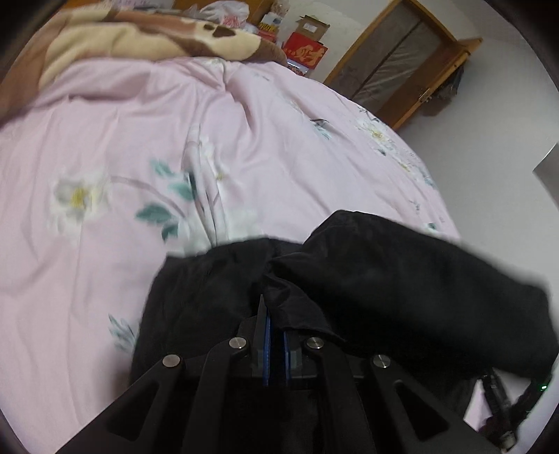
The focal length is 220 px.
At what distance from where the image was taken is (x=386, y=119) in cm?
180.3

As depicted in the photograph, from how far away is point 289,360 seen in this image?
0.07 metres

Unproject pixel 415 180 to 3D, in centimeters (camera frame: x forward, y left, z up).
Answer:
(58.7, -46.1, 21.0)

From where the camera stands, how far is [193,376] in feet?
0.20

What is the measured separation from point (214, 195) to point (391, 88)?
9.738 ft

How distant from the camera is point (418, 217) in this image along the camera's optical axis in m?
0.43

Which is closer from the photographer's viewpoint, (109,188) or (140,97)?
(109,188)

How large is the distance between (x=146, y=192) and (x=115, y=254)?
0.07m

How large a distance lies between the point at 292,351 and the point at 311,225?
0.692 feet

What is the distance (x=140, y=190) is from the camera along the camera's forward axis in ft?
0.58

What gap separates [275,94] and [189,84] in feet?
0.59

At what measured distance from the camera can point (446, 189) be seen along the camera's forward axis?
123.5 cm

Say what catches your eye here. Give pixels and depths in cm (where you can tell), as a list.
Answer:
- large black garment (402,279)
- pink floral cover (140,140): 20.7 cm

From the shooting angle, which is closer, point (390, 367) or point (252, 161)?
point (390, 367)

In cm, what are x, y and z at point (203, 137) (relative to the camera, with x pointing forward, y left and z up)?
(24.9, 9.7, 14.1)

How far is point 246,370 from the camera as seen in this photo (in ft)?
0.22

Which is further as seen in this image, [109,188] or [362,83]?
[362,83]

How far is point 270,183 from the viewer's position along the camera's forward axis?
27.9 centimetres
